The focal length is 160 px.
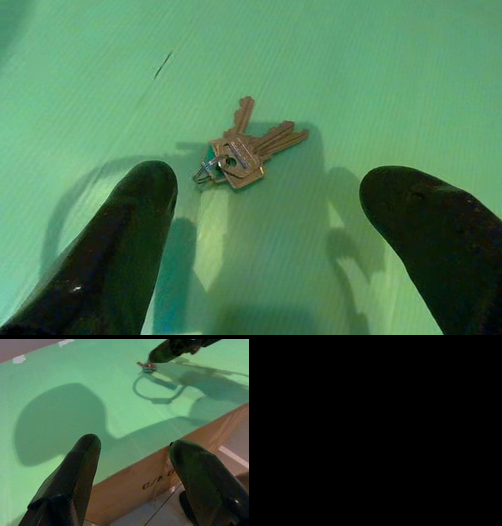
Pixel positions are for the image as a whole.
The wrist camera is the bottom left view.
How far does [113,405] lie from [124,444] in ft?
0.253

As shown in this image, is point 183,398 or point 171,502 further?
point 171,502

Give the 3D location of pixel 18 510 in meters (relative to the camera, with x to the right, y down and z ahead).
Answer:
(-0.130, 0.094, 0.188)

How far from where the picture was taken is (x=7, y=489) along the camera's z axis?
0.662ft

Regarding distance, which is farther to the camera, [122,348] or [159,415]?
[122,348]

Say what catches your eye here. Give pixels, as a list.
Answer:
- cardboard box [155, 475]

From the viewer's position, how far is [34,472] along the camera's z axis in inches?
8.37

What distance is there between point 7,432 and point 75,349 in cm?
26.1

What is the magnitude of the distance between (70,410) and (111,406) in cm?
7.2

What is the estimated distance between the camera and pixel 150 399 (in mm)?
270

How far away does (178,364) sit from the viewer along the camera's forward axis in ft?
1.033

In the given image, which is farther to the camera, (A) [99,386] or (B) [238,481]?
(A) [99,386]

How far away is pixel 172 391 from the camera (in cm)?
27.8

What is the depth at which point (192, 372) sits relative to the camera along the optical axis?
0.301 meters

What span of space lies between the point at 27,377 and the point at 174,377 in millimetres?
315

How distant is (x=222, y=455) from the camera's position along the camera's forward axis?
682 mm

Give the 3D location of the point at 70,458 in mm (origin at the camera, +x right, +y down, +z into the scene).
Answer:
(-25, 12, 73)

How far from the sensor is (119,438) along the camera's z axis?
23.4 centimetres
